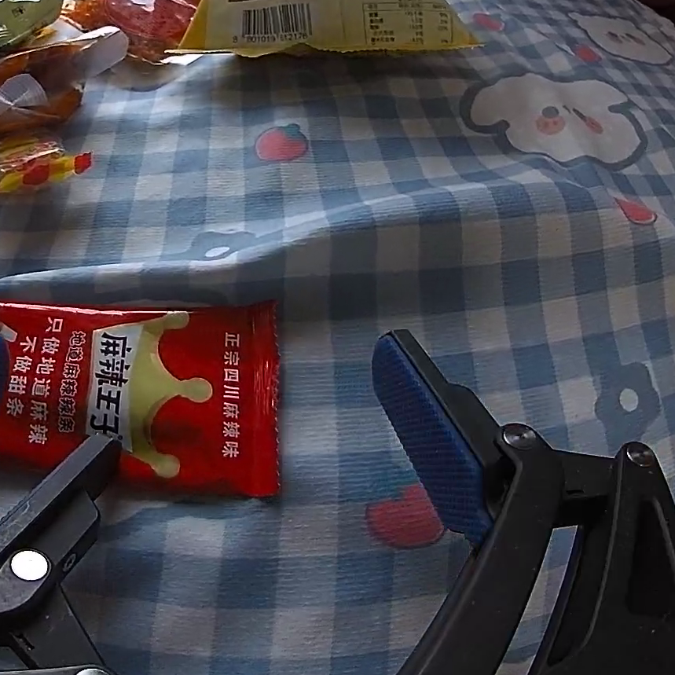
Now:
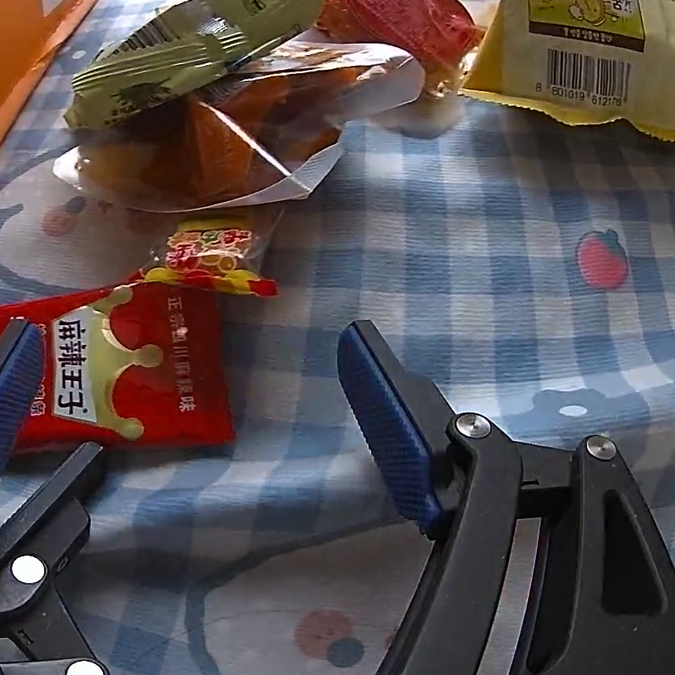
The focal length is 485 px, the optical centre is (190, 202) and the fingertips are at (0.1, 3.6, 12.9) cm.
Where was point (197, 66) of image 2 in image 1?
out of view
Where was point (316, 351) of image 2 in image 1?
[36, 217]
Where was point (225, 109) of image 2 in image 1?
out of view
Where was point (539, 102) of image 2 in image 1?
[235, 49]
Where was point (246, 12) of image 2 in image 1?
[13, 16]
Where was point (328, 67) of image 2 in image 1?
[52, 44]
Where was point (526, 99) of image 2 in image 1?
[225, 48]
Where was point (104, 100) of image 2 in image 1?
out of view
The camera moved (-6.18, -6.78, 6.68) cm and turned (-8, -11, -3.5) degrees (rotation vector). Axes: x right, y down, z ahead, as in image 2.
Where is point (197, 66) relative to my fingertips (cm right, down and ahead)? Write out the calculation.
Match in image 1: out of view, so can't triangulate
Depth by eye ≈ 15.3 cm
Right of the camera = (x - centre x) * depth / focal length = (197 - 190) * 15.3 / 485 = 0.2 cm
Down from the camera = (y - centre y) * depth / focal length = (66 - 202) * 15.3 / 485 = -4.3 cm
Offset = (right, down, depth) - fingertips = (0.2, -4.3, 15.3) - (0.1, 3.6, 12.9) = (0.1, -7.9, 2.4) cm
Between the fingers? no
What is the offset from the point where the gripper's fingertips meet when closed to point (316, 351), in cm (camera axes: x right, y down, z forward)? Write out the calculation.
Match in image 1: (36, 217)
Lens distortion: small
Corrected for the turn = (36, 217) rotated by (8, 11, 3.5) degrees = (135, 143)
Shift in y = 143 - 351 = -208 px
Pixels from centre = 143 - 202 = -59 px
Depth = (focal length * move down - pixels from centre * move ahead) / shift = (485 * (-6.78) - (-59) * 6.68) / (-208) = (-3288.3 - (-394.12)) / (-208) = -2894.18 / (-208) = 13.9 cm
Right of the camera ≈ 3.8 cm
Down from the camera ≈ 4.5 cm
Offset = (right, down, depth) - fingertips = (3.8, 4.5, 13.9) - (0.1, 3.6, 12.9) = (3.7, 0.9, 1.0) cm
Between the fingers? maybe
